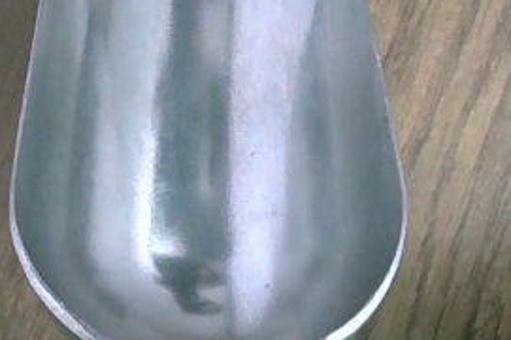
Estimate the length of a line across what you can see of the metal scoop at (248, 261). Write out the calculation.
Actual span ~ 5.2 cm
Edges: (23, 261), (398, 261)
Span in the image = 398 - 23 = 375 px
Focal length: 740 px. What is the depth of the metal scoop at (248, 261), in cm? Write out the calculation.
Distance = focal length * actual span / span in the image = 740 * 5.2 / 375 = 10.3 cm
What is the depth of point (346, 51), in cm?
12.6
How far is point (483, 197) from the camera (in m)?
0.227
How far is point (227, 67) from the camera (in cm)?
12.3
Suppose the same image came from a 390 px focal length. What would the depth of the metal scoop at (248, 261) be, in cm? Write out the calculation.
Distance = focal length * actual span / span in the image = 390 * 5.2 / 375 = 5.4 cm
